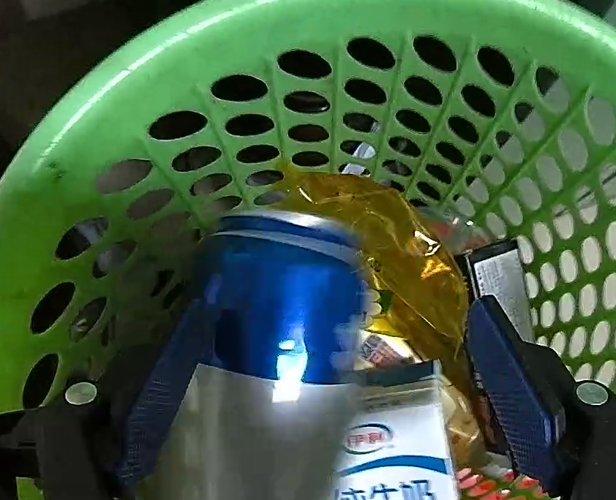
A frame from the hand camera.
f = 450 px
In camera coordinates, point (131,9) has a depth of 13 centimetres.
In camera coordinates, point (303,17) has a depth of 12 centimetres.
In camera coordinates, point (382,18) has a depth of 13 centimetres.
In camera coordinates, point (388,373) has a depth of 19 centimetres.
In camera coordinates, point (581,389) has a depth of 7 centimetres.
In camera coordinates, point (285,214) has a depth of 14 centimetres.
